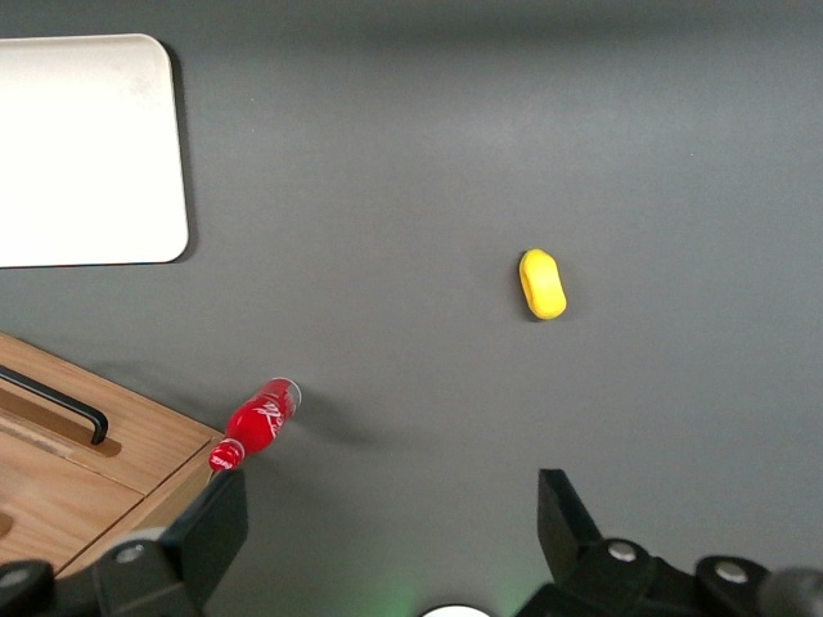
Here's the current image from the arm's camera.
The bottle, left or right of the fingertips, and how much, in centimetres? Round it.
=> 16 centimetres to the left
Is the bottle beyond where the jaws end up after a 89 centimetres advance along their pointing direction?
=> nope
